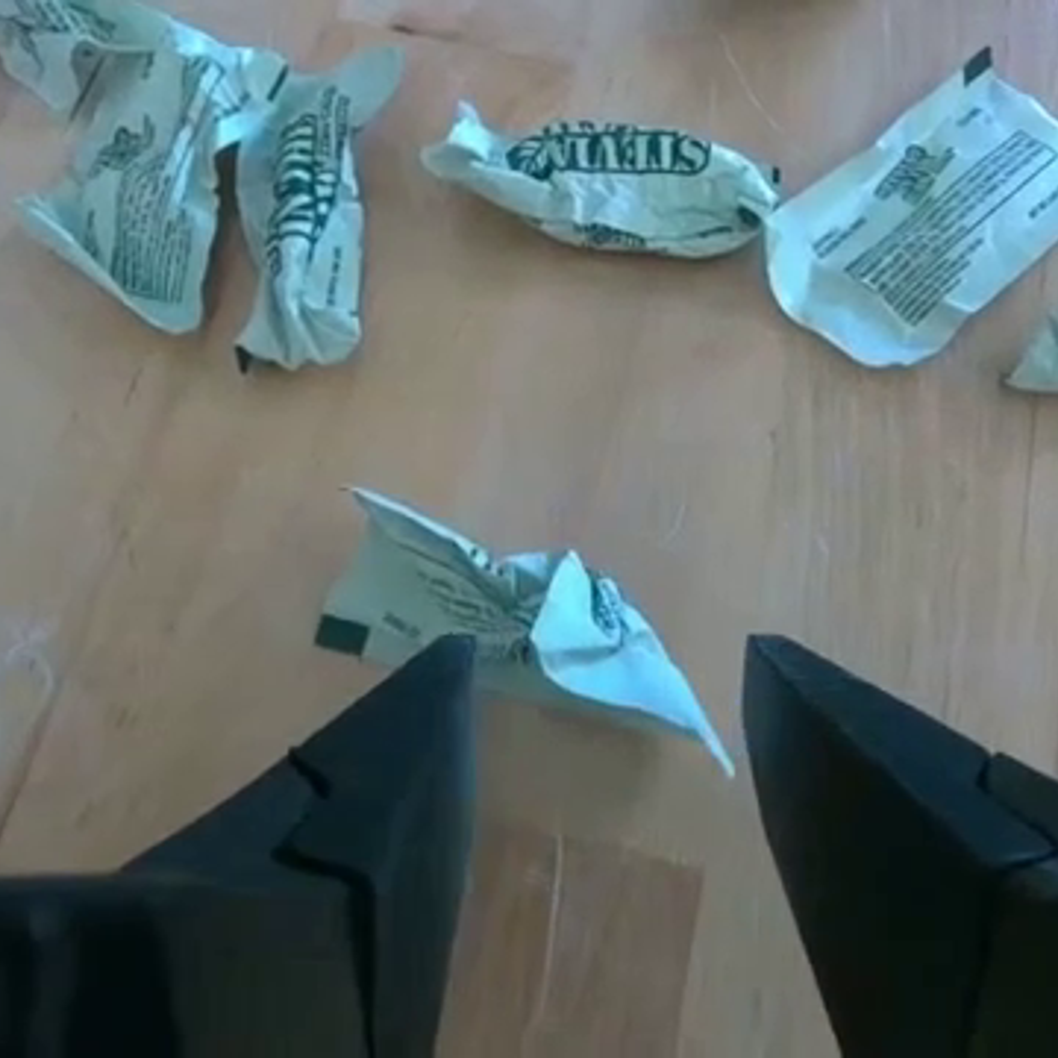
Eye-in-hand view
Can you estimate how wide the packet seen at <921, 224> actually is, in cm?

Approx. 3 cm

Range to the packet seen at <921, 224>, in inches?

Approx. 6 in

